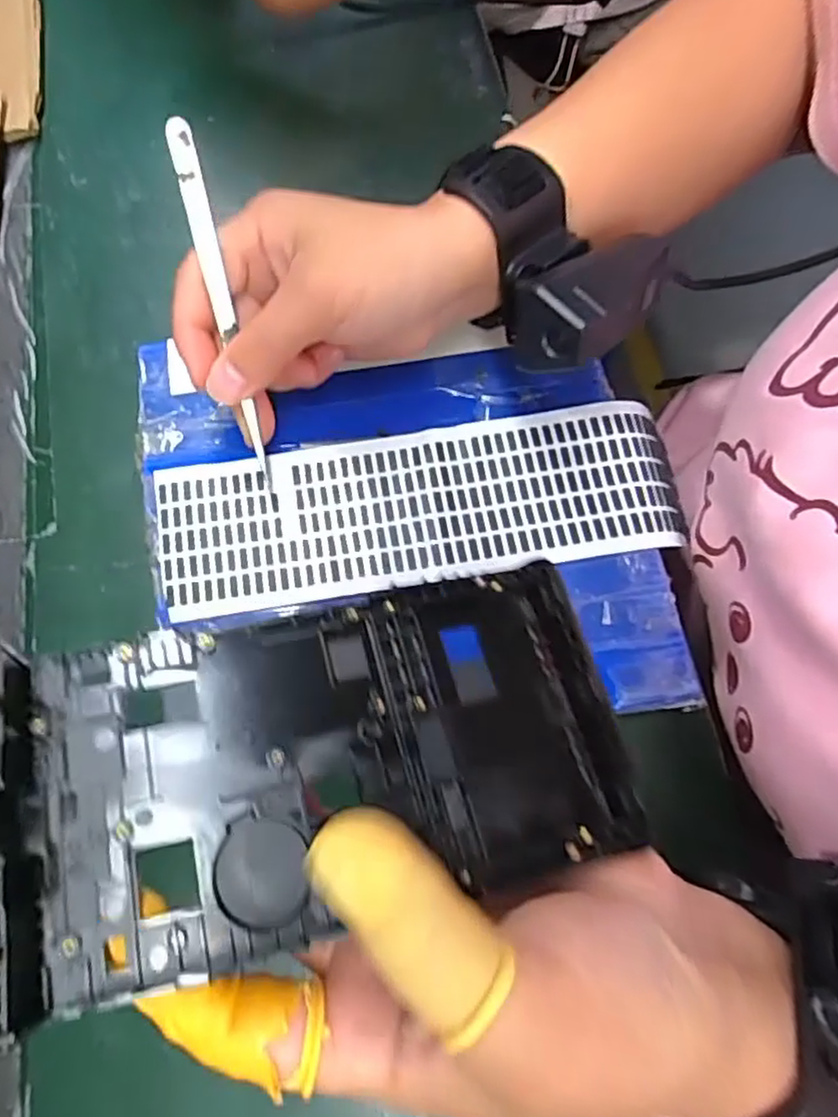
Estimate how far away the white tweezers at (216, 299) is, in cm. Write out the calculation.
Opposite edges: (174, 116), (268, 487)
Real size across the line of sight ≈ 14.5 cm
Apparent size = √((268 - 174)² + (487 - 116)²) = 383 px
Focal length ≈ 670 px
Distance from the camera = focal length × real size / apparent size = 670 × 14.5 / 383 = 25.4 cm
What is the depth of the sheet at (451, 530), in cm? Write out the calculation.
Opposite edges: (155, 557), (670, 479)
Real size across the line of sight ≈ 21.7 cm
Apparent size = √((670 - 155)² + (557 - 479)²) = 521 px
Distance from the camera = focal length × real size / apparent size = 670 × 21.7 / 521 = 27.9 cm
